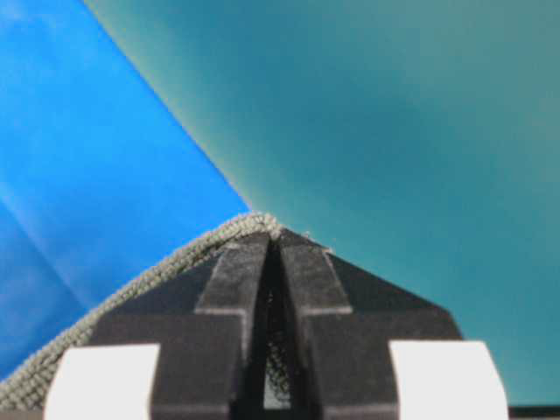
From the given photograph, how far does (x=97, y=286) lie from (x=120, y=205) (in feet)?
0.225

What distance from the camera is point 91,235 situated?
425 millimetres

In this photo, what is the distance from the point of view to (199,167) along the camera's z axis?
47.9cm

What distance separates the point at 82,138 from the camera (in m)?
0.461

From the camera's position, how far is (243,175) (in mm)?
484

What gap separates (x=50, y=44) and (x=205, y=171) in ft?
0.584

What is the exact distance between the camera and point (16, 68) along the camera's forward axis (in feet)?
1.554

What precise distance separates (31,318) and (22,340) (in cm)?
1.6

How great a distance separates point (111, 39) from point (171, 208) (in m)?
0.178

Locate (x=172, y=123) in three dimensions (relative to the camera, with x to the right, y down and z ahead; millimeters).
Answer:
(-90, -82, 492)

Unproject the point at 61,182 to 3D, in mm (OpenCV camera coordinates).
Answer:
(-166, -28, 438)

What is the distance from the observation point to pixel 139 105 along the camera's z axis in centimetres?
49.0

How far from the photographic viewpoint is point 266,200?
19.02 inches

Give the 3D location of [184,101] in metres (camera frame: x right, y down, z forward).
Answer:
(-0.079, -0.100, 0.488)

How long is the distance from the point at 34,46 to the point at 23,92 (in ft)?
0.162

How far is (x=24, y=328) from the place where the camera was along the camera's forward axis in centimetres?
38.5

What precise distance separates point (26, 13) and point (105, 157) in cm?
16.2

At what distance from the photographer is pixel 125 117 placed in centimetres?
48.1
